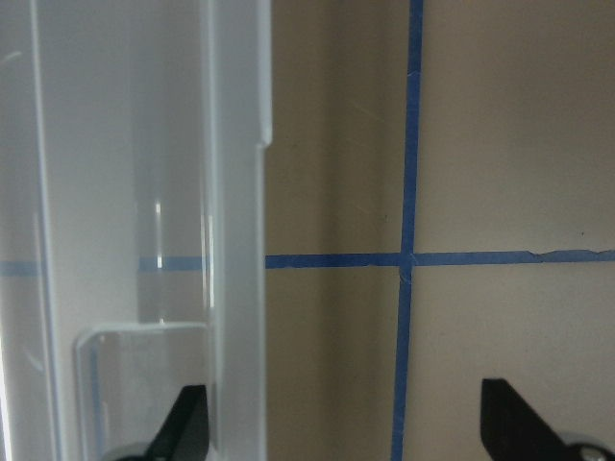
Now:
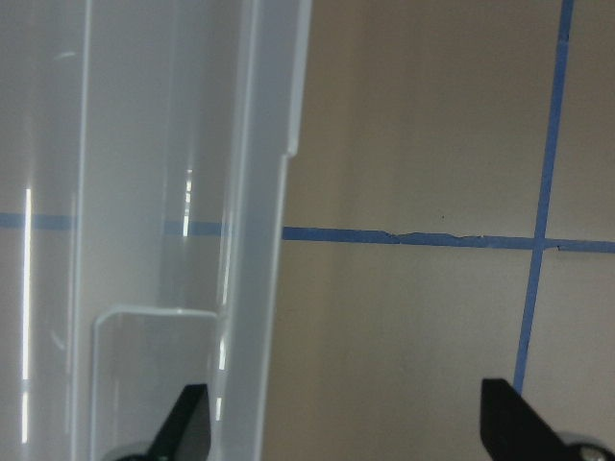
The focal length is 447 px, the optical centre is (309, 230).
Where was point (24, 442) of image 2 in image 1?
out of view
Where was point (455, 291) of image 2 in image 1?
[594, 305]
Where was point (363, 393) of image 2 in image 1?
hidden
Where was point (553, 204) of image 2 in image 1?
out of view
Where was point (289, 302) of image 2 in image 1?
[441, 326]
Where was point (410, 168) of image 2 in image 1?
[551, 188]
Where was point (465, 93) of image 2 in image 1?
[600, 112]
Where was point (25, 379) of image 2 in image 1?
hidden
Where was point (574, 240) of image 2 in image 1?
out of view
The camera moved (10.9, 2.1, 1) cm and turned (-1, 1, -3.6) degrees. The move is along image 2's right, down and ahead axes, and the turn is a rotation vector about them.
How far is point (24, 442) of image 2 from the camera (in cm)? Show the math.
In image 1: out of view, so can't triangulate
Estimated depth ≈ 33.1 cm
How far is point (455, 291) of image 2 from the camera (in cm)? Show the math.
In image 1: (594, 305)
Lens distortion: small
Corrected for the turn = (594, 305) rotated by (1, -1, 3.6) degrees = (577, 313)
Parallax in x = 577 − 455 = 122 px
Pixels from centre = 577 − 309 = 268 px
Depth = (focal length × move right − pixels from centre × move ahead) ÷ parallax = (447 × 10.9 − 268 × 1) ÷ 122 = (4872.3 − 268) ÷ 122 = 4604.3 ÷ 122 = 37.7 cm
